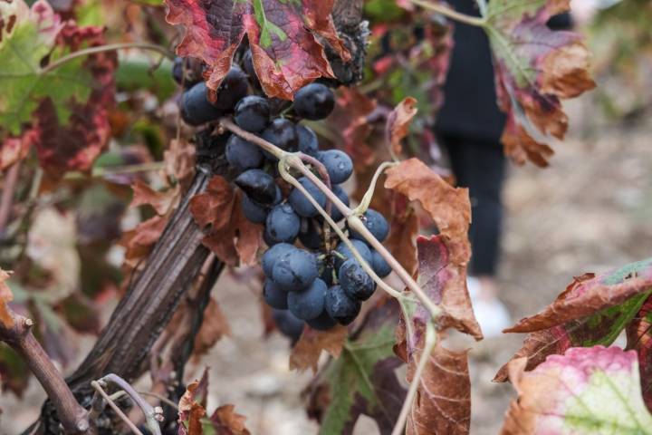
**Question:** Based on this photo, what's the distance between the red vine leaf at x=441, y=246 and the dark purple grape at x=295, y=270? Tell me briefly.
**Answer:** My estimate is 0.057m.

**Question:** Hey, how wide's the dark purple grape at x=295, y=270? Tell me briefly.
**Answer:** Maybe 0.017m.

